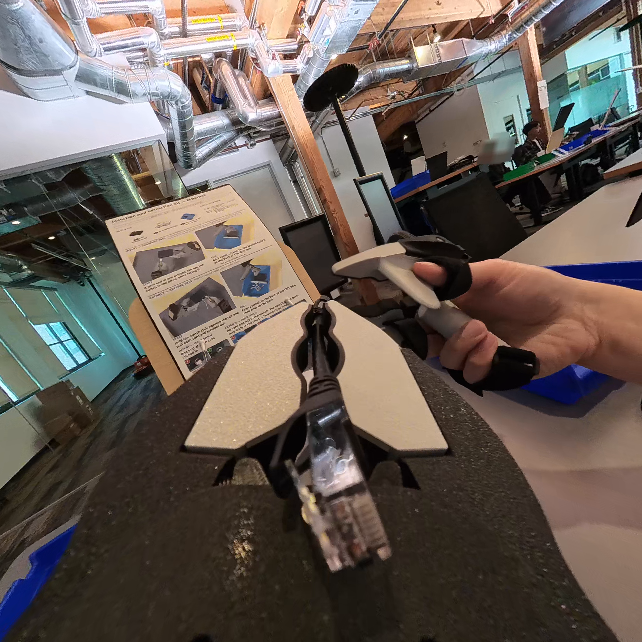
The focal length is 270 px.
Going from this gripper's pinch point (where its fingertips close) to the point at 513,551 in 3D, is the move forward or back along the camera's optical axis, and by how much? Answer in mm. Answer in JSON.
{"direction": "back", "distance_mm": 97}

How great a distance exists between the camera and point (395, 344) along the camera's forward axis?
98 millimetres

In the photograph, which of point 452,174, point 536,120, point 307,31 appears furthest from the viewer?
point 536,120

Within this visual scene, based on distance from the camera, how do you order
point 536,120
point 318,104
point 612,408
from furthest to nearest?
1. point 536,120
2. point 318,104
3. point 612,408

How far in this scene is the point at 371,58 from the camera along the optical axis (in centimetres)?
419.1

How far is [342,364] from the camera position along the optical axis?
8.9cm

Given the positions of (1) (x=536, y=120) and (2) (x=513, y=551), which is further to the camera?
(1) (x=536, y=120)

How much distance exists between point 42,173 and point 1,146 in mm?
828

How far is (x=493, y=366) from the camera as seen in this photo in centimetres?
18.8

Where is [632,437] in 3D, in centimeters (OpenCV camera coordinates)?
(30.8, 11.5, 26.7)

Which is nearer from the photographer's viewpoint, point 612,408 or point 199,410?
point 199,410

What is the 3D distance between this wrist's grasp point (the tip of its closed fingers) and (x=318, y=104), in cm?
237.3

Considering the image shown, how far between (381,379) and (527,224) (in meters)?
5.086

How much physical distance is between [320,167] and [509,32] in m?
4.565

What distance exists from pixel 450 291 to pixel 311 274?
0.928m

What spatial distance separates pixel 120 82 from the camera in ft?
6.777

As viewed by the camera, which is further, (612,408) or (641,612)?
(612,408)

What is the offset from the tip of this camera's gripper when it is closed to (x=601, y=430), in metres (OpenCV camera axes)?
(0.297, 0.124, 0.140)

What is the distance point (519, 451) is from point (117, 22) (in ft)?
12.400

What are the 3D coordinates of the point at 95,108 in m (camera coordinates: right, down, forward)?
(-1.815, -1.710, 2.171)

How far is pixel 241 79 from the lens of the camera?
297.4 cm

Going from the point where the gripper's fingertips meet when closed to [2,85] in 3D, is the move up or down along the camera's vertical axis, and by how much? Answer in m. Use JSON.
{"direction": "up", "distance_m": 1.692}

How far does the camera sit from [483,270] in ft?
0.652

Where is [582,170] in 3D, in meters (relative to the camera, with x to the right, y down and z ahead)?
(4.113, -2.362, 4.234)

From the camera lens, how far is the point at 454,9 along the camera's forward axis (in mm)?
3902

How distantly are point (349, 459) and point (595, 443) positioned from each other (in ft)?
1.195

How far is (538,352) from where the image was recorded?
190 mm
